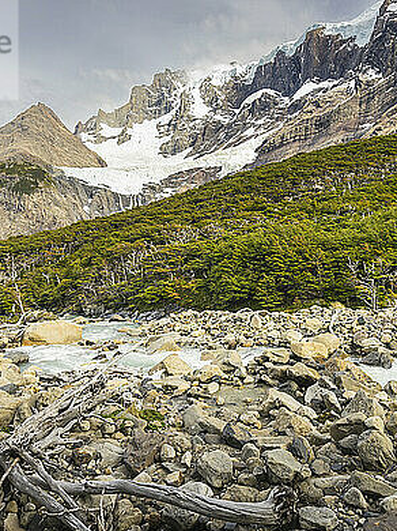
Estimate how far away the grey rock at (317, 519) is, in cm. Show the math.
Edges: (298, 516), (337, 519)
Actual size ≈ 37.1 cm
Size in pixels = √((337 - 298)² + (519 - 516)²) = 39 px
Focal length ≈ 370 px
Distance = focal length × actual size / size in pixels = 370 × 37.1 / 39 = 352.0 cm
